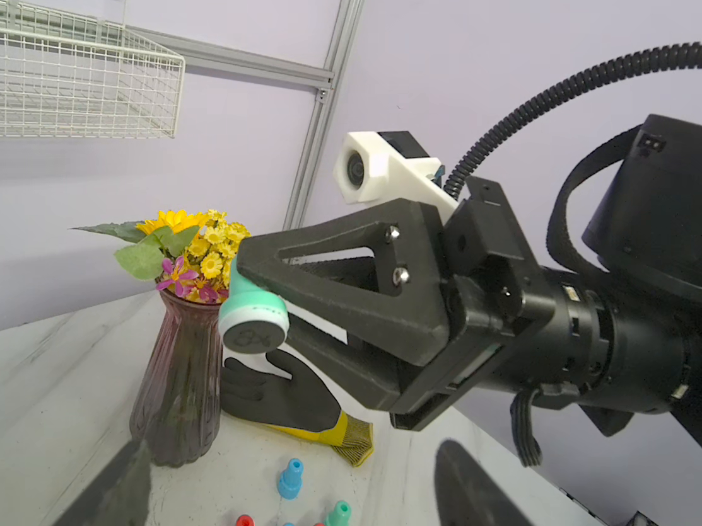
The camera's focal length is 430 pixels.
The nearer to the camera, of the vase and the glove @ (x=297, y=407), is the vase.
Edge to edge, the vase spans 81 mm.
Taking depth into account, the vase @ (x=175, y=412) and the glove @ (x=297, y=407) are 191 mm apart.
